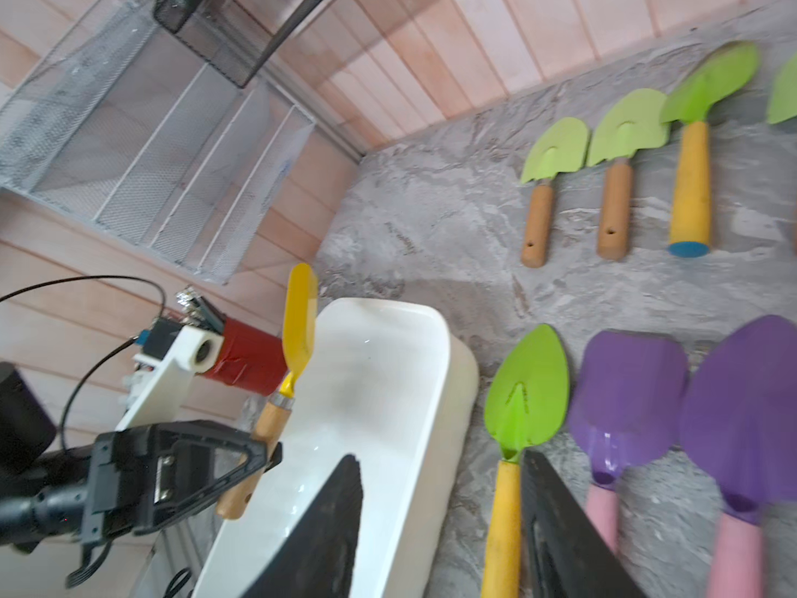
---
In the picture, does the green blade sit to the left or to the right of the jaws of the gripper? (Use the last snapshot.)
Right.

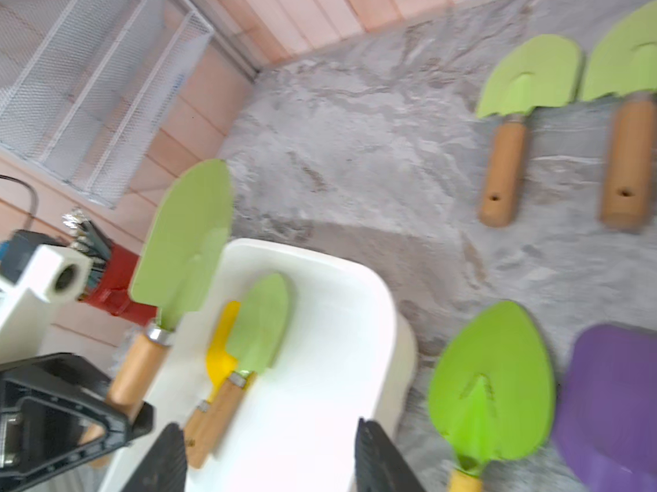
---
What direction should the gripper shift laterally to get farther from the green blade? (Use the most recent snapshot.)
Right.

